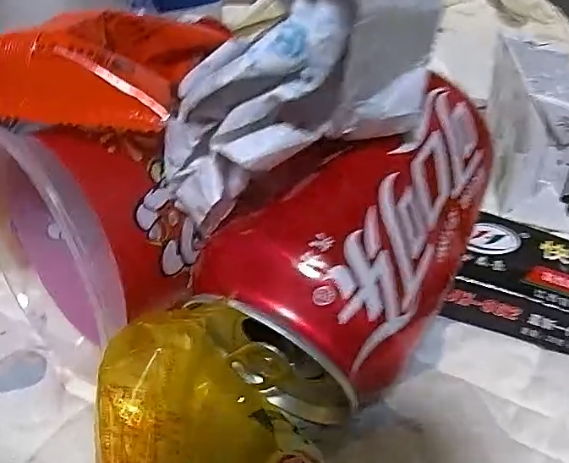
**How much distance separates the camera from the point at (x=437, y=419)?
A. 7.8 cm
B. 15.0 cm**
B. 15.0 cm

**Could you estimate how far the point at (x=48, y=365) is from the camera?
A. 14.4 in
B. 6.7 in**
B. 6.7 in

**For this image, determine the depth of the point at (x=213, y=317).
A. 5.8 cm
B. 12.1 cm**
B. 12.1 cm

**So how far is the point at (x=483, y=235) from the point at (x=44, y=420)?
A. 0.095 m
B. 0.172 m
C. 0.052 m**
B. 0.172 m

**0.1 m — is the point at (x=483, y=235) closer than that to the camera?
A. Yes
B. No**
B. No

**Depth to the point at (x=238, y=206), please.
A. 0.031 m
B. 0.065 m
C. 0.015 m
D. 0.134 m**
D. 0.134 m

